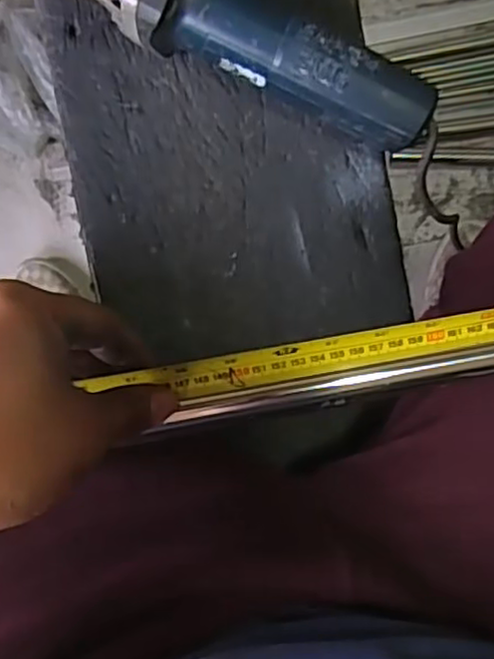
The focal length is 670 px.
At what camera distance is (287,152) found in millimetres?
553

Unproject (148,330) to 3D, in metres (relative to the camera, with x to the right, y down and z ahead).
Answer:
(-0.081, 0.003, 0.557)

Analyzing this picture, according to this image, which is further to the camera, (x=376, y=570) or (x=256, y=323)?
(x=256, y=323)

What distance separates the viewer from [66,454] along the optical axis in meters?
0.260

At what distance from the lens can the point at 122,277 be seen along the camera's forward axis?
56.1cm

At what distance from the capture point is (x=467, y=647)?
0.962 feet

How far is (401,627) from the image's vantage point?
31.3 centimetres

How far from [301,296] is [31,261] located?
51.1cm

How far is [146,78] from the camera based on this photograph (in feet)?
1.828

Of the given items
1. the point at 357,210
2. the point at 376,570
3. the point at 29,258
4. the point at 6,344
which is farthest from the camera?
the point at 29,258

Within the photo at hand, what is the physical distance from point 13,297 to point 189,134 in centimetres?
32.5

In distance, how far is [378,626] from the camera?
1.030 ft

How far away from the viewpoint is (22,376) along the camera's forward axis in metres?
0.253

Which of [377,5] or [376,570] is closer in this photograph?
[376,570]

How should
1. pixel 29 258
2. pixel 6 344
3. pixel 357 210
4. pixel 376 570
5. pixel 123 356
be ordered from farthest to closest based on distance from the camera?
pixel 29 258 → pixel 357 210 → pixel 376 570 → pixel 123 356 → pixel 6 344

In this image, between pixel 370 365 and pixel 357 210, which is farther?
pixel 357 210

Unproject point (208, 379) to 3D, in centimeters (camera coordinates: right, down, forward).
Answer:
(-1.9, 2.6, 33.8)

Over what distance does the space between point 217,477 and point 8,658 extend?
158 mm

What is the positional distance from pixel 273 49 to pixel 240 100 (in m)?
0.066

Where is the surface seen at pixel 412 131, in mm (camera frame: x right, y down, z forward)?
(117, -137, 491)

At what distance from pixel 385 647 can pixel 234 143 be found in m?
0.402

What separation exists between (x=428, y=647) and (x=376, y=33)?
2.799ft

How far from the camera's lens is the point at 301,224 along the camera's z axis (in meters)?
0.553
